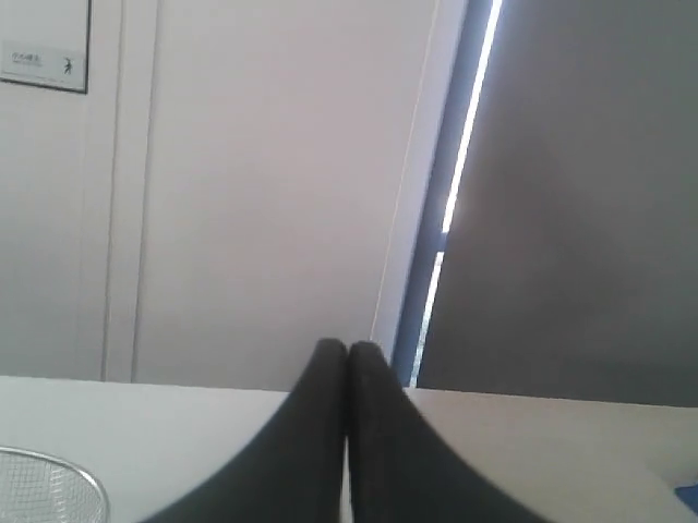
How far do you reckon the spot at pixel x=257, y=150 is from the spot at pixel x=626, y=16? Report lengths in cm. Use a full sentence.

Measured point to point, the spot at pixel x=257, y=150 and the spot at pixel x=626, y=16 are 69.2 centimetres apart.

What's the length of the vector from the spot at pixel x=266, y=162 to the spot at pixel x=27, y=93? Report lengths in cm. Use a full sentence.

A string stretched from the spot at pixel x=266, y=162 to the spot at pixel x=27, y=93 would measure 40.9 centimetres.

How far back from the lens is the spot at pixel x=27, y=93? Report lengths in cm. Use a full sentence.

The spot at pixel x=27, y=93 appears at a camera distance of 91.0 centimetres.

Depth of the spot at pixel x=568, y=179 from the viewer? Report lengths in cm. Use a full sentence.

In this image, the depth of the spot at pixel x=568, y=179 is roughly 103.5 centimetres.

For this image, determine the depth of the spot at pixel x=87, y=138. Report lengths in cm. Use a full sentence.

From where the picture was taken, the spot at pixel x=87, y=138 is about 94.7 centimetres away.

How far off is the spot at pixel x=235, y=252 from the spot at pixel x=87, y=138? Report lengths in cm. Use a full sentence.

Going straight from the spot at pixel x=87, y=138 to the spot at pixel x=235, y=252 covers 32.6 centimetres.

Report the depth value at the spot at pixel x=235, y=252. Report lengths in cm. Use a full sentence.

Along the camera's viewing axis, the spot at pixel x=235, y=252 is 105.4 centimetres out.

